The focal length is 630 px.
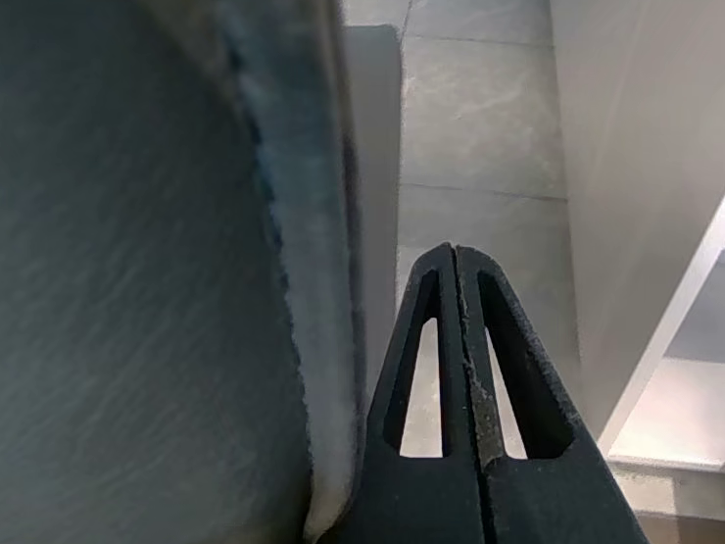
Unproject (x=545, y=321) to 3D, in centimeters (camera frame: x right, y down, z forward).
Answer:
(29.6, 7.8, 98.9)

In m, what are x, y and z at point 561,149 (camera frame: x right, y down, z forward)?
(0.427, -0.260, 1.314)

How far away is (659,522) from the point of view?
767 millimetres

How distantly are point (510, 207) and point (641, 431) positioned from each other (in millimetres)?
574

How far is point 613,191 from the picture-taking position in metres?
0.787

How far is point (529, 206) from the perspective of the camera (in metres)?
1.201

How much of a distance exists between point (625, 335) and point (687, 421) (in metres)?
0.178

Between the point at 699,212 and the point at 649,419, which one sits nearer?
the point at 699,212

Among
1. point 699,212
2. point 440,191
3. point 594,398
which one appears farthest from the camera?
point 440,191

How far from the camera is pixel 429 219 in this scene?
1178 mm

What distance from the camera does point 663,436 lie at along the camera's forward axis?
721 millimetres

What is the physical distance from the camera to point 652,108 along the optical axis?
64.9 centimetres

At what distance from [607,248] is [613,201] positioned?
62 millimetres

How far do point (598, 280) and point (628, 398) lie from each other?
214 millimetres

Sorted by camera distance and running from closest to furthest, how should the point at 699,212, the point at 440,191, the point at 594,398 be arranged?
the point at 699,212
the point at 594,398
the point at 440,191

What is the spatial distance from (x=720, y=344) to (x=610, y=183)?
26.8 cm

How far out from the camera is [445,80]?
4.985 ft

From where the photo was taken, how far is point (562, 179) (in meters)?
1.249

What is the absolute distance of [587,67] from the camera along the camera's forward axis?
3.569 feet

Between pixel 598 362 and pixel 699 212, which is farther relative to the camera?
pixel 598 362

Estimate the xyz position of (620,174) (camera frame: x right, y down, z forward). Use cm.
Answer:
(32.3, -12.1, 76.4)

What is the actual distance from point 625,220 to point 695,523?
0.408 metres

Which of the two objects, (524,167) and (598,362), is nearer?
(598,362)
